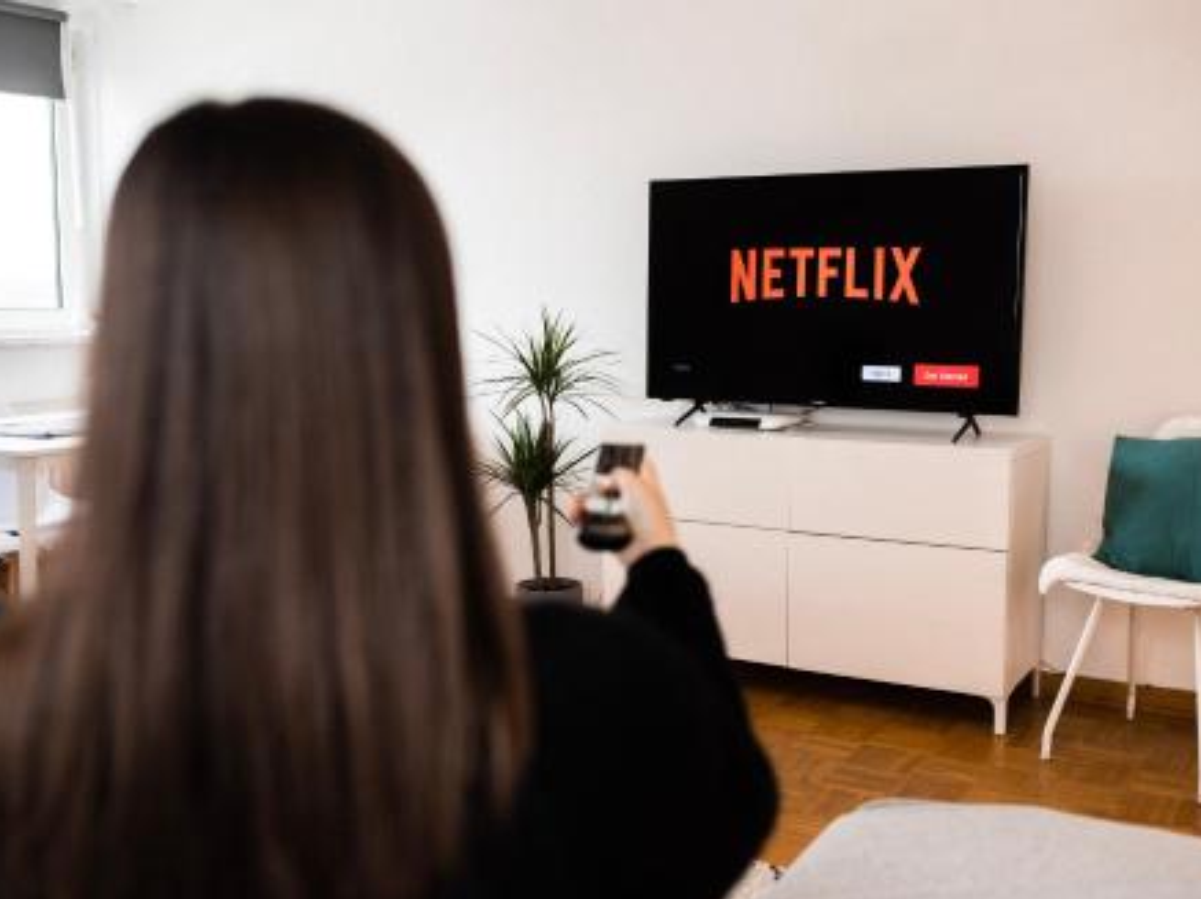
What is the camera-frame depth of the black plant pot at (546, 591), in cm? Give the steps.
Edge pixels: (516, 587), (584, 590)
Real size parallel to the image plane ≈ 23.7 cm
Size in pixels = √((584 − 516)² + (590 − 587)²) = 68 px
Focal length ≈ 1290 px
Depth = focal length × real size ÷ size in pixels = 1290 × 23.7 ÷ 68 = 449.6 cm
